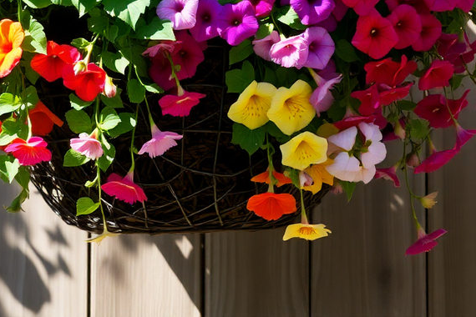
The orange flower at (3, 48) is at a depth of 102.4 cm.
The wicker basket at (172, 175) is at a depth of 109.4 cm.
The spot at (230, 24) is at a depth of 101.8 cm.
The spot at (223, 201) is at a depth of 110.9 cm.
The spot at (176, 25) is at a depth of 99.9 cm.
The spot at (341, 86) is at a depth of 107.8 cm.
